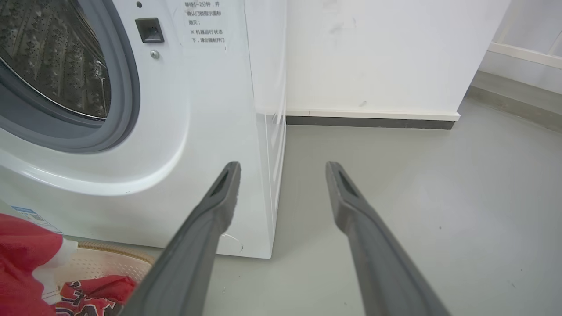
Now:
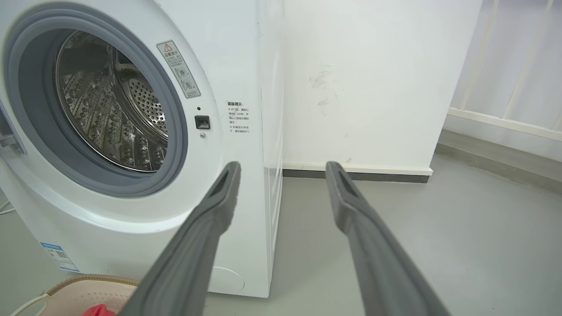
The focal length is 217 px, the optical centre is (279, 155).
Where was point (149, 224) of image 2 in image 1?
[117, 184]
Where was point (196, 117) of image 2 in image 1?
[139, 22]
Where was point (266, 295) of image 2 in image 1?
[268, 256]
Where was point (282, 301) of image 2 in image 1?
[287, 262]
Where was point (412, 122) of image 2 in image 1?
[446, 54]
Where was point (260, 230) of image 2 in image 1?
[255, 192]
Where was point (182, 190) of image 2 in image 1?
[147, 142]
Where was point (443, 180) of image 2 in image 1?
[470, 126]
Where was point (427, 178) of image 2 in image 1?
[452, 124]
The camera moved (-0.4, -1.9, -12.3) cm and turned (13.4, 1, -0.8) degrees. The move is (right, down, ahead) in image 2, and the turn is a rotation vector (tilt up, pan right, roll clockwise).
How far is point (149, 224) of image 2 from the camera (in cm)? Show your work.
Same point in image 1: (117, 184)
Lens distortion: small
With the camera's turn undone = (117, 184) rotated by (-13.4, -1, 0.8) degrees = (100, 237)
Disparity in x = 100 − 149 = -49 px
Pixels from centre = 100 − 279 = -179 px
Depth = (focal length × move right − pixels from centre × move ahead) ÷ disparity = (217 × (-0.4) − (-179) × (-12.3)) ÷ (-49) = (-86.8 − 2201.7) ÷ (-49) = -2288.5 ÷ (-49) = 46.7 cm
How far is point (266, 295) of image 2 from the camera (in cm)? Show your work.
Same point in image 1: (268, 256)
Lens distortion: small
With the camera's turn undone = (268, 256) rotated by (-13.4, -1, 0.8) degrees = (260, 327)
Disparity in y = 327 − 295 = 32 px
Pixels from centre = 327 − 155 = 172 px
Depth = (focal length × move down − pixels from centre × move ahead) ÷ disparity = (217 × (-1.9) − 172 × (-12.3)) ÷ 32 = (-412.3 − (-2115.6)) ÷ 32 = 1703.3 ÷ 32 = 53.2 cm
